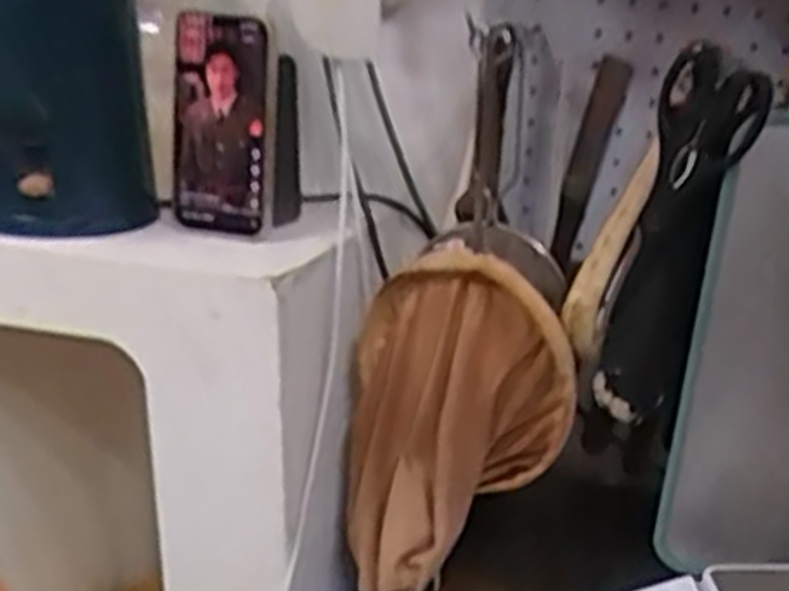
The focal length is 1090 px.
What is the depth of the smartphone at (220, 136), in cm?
82.7
